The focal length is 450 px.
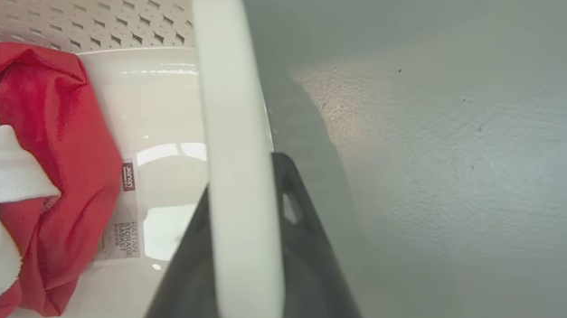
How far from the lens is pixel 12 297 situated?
192mm

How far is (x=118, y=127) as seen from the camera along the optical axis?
23.9cm

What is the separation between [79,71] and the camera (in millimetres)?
231

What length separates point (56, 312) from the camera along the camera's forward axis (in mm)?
226

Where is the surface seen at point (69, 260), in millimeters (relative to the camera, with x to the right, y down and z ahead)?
(-106, 50, 216)

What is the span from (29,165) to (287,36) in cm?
14.1

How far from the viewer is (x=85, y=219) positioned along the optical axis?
0.215 m

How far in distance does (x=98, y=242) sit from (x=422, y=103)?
175 millimetres

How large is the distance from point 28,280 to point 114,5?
13.4 cm

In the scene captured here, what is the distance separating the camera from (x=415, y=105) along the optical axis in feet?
0.723

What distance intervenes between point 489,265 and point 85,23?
22.3cm

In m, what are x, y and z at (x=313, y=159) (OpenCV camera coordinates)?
(0.015, 0.000, 0.230)

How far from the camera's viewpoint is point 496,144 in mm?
211

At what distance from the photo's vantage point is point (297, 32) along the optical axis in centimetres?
23.6

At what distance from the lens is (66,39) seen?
224 millimetres

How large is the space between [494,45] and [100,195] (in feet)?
0.672

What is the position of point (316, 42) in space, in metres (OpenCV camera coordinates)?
(0.017, -0.062, 0.234)
